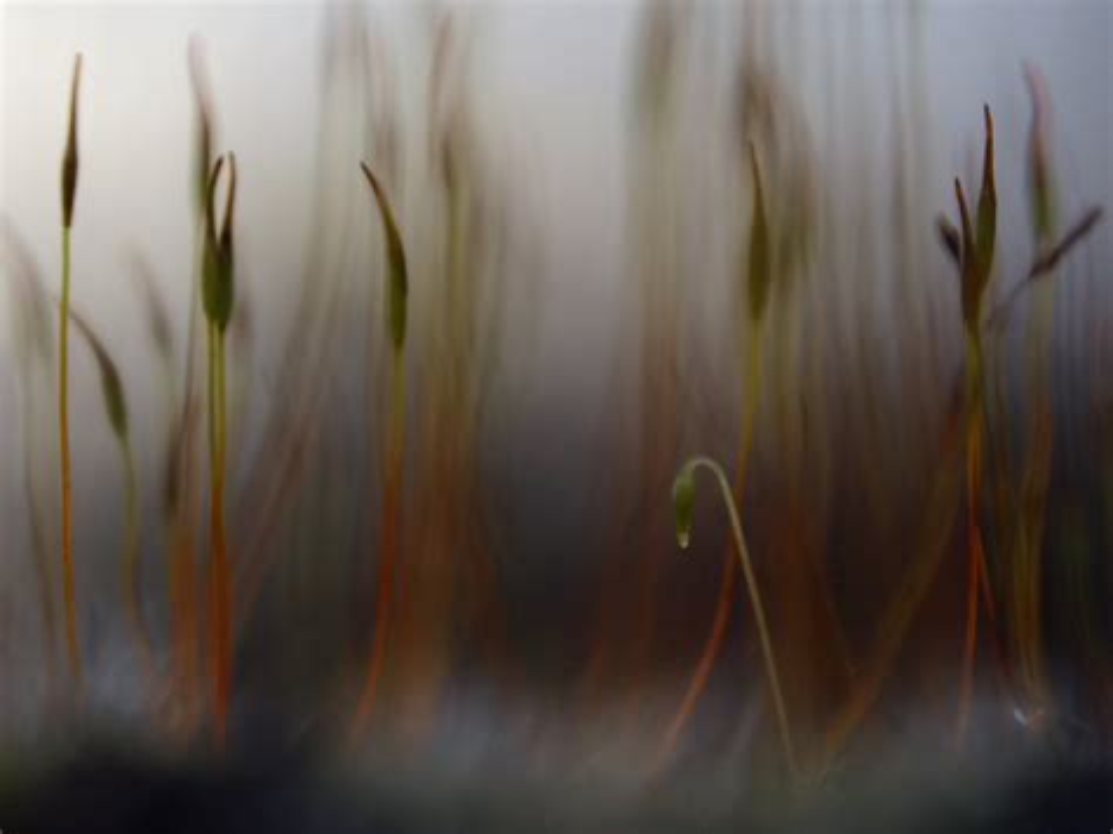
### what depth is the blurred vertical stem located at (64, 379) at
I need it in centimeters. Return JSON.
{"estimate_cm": 3.1}

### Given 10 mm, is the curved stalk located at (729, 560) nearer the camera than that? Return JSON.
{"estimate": false}

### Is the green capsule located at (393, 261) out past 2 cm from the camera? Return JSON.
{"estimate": true}

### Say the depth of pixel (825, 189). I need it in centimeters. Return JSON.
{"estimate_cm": 3.1}

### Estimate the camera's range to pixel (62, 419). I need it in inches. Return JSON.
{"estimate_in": 1.2}

